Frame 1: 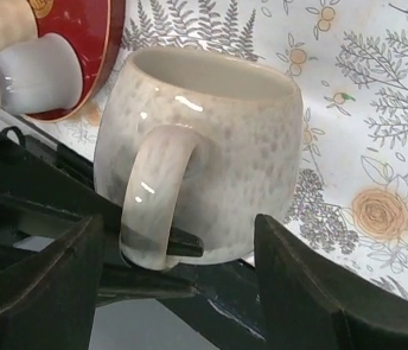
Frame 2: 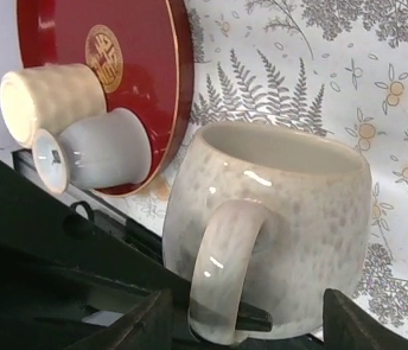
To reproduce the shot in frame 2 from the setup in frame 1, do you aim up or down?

up

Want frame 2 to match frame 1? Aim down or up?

down

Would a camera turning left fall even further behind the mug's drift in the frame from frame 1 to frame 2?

yes

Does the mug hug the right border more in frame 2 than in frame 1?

yes

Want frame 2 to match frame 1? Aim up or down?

down

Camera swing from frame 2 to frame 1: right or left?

right

